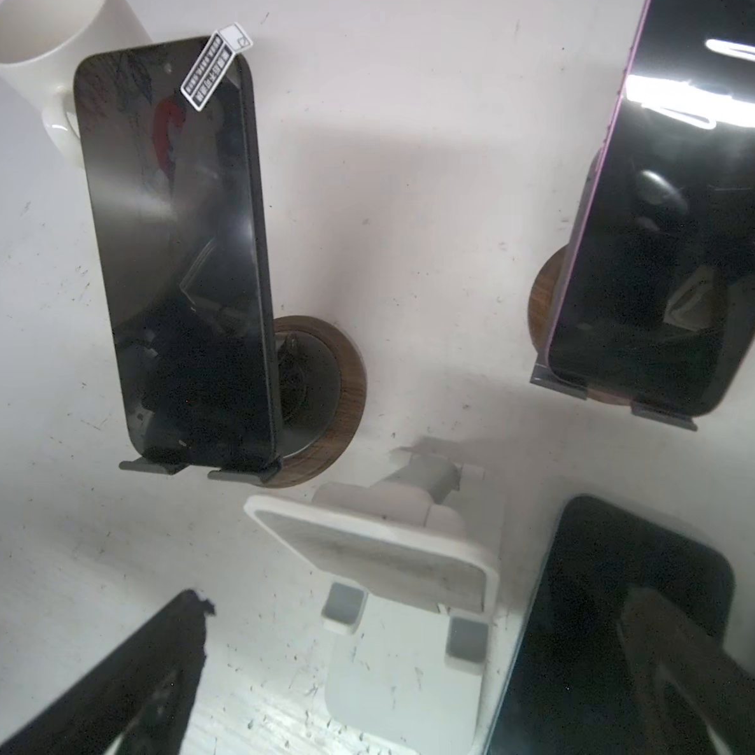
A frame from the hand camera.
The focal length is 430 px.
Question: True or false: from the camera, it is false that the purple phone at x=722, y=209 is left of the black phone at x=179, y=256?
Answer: True.

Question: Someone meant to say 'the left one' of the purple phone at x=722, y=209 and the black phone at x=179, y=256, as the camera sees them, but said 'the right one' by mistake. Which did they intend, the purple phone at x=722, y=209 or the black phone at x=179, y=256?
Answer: The black phone.

